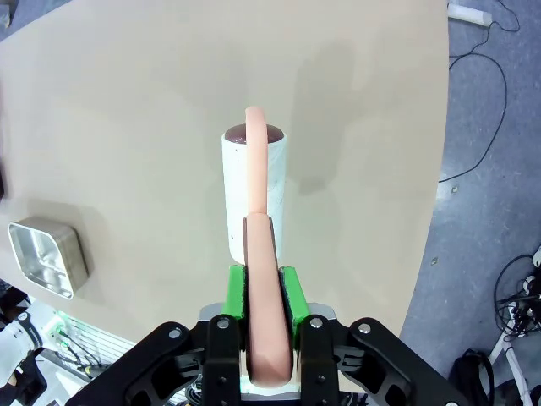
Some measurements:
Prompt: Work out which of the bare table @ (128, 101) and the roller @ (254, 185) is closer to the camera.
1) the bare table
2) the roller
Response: 2

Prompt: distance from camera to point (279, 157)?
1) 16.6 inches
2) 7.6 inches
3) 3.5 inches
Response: 2

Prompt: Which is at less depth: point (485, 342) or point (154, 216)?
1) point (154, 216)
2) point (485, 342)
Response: 1

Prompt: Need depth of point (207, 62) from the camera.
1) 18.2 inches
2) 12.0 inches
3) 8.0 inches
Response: 2

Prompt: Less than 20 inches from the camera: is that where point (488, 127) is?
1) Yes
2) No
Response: 2

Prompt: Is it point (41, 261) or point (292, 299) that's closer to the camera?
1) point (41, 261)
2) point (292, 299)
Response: 2

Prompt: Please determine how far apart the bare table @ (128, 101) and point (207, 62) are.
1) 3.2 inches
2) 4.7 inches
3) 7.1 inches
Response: 2

